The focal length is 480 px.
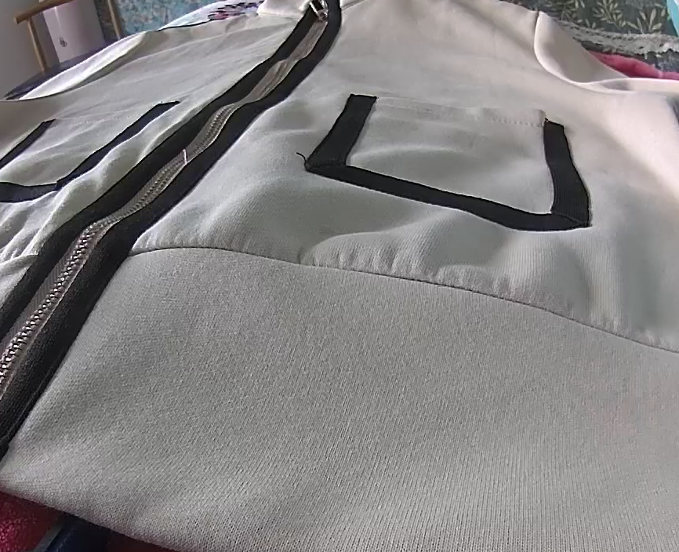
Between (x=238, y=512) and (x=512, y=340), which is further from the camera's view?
(x=512, y=340)

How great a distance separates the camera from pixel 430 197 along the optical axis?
0.584 feet

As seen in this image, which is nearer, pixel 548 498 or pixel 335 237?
pixel 548 498

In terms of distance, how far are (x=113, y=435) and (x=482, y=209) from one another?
5.59 inches

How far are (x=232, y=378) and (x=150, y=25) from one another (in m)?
2.28

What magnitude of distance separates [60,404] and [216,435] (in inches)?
1.68

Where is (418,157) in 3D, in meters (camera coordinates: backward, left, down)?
(-0.200, -0.033, -0.051)

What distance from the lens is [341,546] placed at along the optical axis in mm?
82

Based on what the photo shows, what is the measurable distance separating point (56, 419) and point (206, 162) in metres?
0.13

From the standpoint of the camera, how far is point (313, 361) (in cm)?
11.7

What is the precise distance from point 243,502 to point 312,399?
30 millimetres

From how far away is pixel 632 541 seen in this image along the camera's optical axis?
7.7cm

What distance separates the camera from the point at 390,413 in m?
0.11

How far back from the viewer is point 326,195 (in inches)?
6.76

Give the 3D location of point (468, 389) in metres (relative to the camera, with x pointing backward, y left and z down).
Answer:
(-0.112, -0.032, 0.027)

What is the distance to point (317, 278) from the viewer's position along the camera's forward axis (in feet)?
0.46

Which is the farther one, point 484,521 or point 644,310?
point 644,310

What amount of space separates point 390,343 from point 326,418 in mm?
28

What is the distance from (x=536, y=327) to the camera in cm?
13.0

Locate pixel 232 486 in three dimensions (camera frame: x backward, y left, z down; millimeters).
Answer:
(-91, 22, 43)

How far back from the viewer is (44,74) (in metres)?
1.55
